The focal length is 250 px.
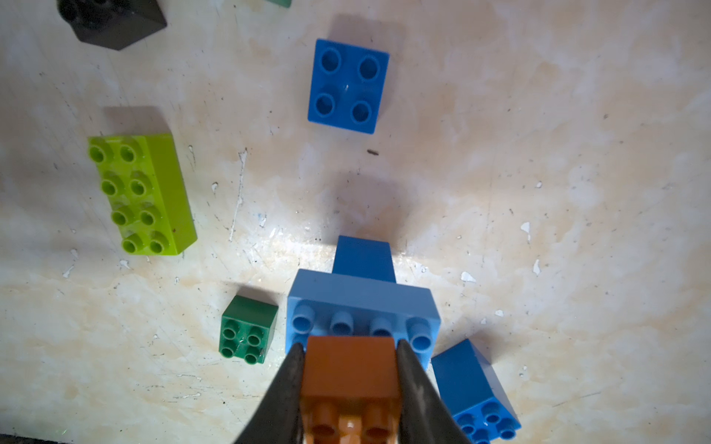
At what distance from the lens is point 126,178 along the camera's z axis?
13.1 centimetres

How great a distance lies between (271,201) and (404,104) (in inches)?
3.57

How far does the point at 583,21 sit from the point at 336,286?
15.7 cm

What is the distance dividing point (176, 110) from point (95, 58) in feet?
0.149

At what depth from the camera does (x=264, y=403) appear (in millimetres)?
67

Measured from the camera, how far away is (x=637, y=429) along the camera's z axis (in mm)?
194

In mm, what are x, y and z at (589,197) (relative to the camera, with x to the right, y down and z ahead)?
(134, -8, 138)

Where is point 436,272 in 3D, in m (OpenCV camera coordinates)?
(0.057, 0.035, 0.160)

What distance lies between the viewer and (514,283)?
159mm

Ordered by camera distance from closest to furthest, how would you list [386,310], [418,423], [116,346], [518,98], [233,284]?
1. [418,423]
2. [386,310]
3. [518,98]
4. [233,284]
5. [116,346]

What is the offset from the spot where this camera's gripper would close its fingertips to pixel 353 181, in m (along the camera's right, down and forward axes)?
(0.003, -0.068, 0.048)

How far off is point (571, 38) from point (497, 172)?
62 mm

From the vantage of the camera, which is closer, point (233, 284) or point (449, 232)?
point (449, 232)

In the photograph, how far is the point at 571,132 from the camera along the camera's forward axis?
0.127 m

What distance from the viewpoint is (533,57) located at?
118 millimetres

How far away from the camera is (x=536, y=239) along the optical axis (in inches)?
5.82

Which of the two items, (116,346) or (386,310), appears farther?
(116,346)

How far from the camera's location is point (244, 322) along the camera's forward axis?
15.9cm

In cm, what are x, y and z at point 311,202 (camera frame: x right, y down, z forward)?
(-2.1, -0.6, 14.9)

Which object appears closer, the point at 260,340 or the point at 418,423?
the point at 418,423

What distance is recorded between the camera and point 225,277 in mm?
172

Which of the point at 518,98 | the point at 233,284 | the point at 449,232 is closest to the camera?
the point at 518,98

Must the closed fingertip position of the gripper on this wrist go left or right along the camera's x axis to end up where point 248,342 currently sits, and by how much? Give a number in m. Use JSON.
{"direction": "left", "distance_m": 0.064}

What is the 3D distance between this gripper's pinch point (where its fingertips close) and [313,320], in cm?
1.9

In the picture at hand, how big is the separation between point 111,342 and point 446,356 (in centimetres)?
26.4

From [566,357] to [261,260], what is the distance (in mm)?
222

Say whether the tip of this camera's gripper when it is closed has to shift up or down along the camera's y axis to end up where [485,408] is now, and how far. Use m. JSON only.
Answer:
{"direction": "down", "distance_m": 0.054}
